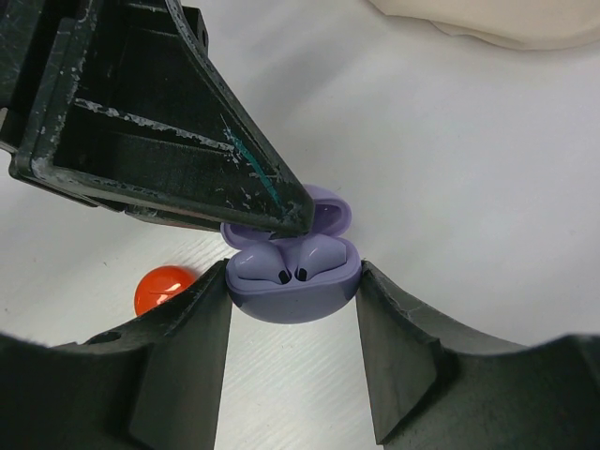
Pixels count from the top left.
Query: Tell me the distance from the viewpoint to the spot at pixel [524, 142].
Result: about 25.4 cm
Query: Distance from camera to the purple charging case at pixel [298, 298]: does it exceed 20 cm?
Result: no
Query: Is the spot at pixel [38, 195] farther from the camera than the spot at pixel [516, 416], or is it the other way around?
Result: the spot at pixel [38, 195]
Query: If you stretched a string from the spot at pixel [524, 142] straight to the purple charging case at pixel [298, 298], how long would it be?
Result: about 21.9 cm
Query: The spot at pixel [473, 262] and the spot at pixel [317, 46]: which of them is farther from the lens?
Result: the spot at pixel [317, 46]
Query: what is distance of the spot at pixel [298, 245] to the camera
Result: about 12.7 cm
Query: Checking: how far is the spot at pixel [417, 260] from my camera right now?
Result: about 25.2 cm
